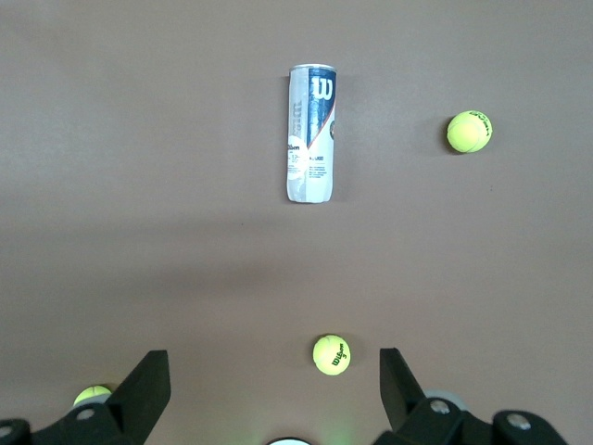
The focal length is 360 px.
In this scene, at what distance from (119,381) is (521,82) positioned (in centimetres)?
91.6

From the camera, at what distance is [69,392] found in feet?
2.316

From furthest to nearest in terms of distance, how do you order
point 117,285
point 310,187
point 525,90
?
point 117,285
point 525,90
point 310,187

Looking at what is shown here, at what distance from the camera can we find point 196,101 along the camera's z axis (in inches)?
23.98

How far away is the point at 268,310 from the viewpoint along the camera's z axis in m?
0.672

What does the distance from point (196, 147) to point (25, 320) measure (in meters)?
0.473

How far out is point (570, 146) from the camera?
0.613m

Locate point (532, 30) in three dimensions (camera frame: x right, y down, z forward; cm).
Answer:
(38.3, -31.8, 58.2)

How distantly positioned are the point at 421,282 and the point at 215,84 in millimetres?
505

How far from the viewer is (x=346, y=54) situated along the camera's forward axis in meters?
0.595

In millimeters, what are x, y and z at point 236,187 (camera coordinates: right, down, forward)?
(-110, -64, 635)

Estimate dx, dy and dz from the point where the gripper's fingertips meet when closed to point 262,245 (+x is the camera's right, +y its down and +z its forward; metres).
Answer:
(-0.055, -0.021, 0.488)

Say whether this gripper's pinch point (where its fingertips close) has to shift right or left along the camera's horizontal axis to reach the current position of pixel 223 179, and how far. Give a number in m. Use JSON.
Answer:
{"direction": "left", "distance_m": 0.121}

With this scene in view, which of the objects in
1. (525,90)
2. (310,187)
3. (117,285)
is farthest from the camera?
(117,285)

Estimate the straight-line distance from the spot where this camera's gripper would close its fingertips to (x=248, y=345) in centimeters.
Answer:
55.5

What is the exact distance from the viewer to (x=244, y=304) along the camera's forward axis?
0.671 m

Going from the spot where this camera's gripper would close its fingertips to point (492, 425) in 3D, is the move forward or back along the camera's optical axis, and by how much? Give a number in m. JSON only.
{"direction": "back", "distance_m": 0.062}

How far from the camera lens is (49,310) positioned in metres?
0.677

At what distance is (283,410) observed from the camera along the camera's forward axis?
0.708m

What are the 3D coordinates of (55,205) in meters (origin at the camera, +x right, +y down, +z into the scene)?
(-0.441, -0.034, 0.642)

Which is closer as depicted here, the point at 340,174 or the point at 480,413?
the point at 340,174

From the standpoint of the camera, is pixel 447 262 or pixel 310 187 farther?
pixel 447 262

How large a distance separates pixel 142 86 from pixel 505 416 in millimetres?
667

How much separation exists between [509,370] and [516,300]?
0.466ft

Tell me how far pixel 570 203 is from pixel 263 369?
0.639 m

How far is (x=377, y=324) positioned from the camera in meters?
0.674
